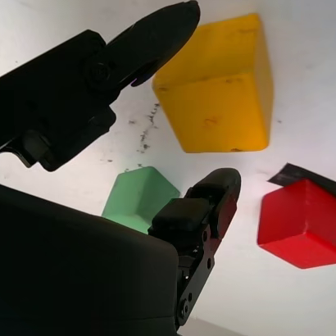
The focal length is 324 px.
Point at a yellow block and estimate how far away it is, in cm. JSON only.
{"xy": [216, 83], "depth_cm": 13.7}
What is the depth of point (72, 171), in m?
0.340
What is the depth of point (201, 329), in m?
0.755
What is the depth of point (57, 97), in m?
0.084
